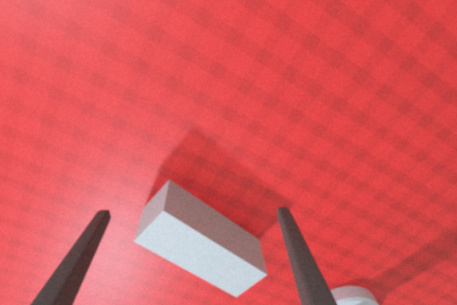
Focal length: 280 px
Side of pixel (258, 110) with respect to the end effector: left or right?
Right
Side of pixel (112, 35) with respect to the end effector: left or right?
Left
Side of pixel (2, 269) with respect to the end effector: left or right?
Left
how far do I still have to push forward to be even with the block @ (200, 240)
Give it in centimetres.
About 10.3 centimetres
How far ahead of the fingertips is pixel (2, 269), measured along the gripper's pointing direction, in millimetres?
About 146 millimetres
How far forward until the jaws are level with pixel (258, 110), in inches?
About 6.1 inches
